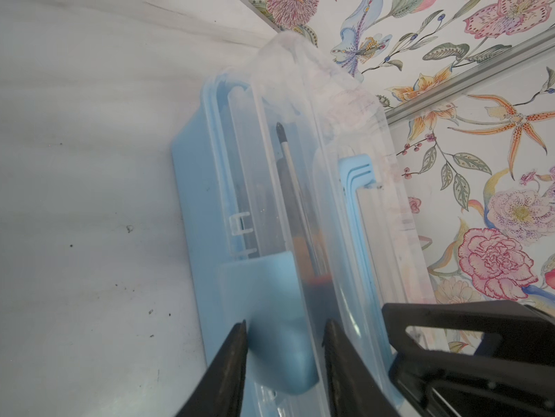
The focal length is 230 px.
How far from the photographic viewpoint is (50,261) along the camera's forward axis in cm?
13.0

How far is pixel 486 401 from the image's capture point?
87 mm

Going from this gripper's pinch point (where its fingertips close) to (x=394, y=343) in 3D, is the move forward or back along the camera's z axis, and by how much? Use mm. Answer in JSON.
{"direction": "forward", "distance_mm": 29}

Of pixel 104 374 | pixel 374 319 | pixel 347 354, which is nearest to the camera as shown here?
pixel 347 354

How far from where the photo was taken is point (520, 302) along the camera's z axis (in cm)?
50.0

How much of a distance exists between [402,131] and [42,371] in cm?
80.2

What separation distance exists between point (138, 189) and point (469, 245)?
2.324 ft

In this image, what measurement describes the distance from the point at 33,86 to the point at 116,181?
0.208 ft

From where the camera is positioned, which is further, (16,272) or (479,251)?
(479,251)

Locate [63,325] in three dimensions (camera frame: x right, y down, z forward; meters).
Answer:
(-0.112, 0.057, 0.129)

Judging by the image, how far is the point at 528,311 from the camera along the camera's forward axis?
117 millimetres

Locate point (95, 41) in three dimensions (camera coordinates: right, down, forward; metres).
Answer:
(-0.128, -0.111, 0.168)

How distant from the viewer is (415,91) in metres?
0.608

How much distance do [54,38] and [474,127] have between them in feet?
2.517

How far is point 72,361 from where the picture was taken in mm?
129

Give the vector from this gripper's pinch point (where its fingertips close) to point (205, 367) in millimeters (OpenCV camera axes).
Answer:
(-56, 59, 79)

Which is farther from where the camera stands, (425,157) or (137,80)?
(425,157)

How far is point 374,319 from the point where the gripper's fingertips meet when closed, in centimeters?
4.8

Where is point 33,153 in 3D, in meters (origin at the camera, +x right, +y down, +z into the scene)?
(-0.134, -0.028, 0.134)

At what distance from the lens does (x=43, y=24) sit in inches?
5.87

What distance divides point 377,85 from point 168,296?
623 millimetres

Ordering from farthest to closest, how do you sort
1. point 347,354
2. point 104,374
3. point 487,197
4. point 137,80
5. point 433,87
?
point 433,87 > point 487,197 > point 137,80 > point 104,374 > point 347,354

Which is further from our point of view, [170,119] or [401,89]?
[401,89]

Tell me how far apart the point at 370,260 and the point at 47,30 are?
0.771 ft

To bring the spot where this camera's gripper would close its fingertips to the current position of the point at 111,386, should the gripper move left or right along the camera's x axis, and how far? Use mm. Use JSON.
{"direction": "left", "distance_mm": 96}

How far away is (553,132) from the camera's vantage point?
0.471 meters

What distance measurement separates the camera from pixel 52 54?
149 mm
